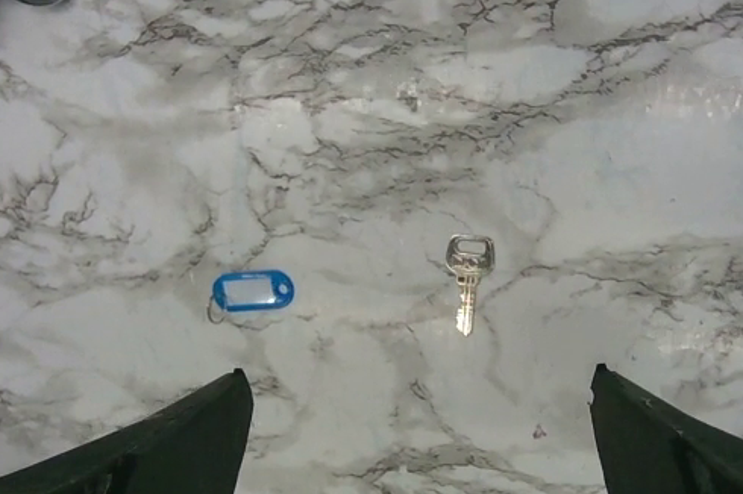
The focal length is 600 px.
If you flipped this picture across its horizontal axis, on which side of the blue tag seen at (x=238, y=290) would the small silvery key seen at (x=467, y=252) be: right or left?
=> right
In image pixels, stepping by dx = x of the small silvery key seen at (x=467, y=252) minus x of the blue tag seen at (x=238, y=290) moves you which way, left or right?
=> right
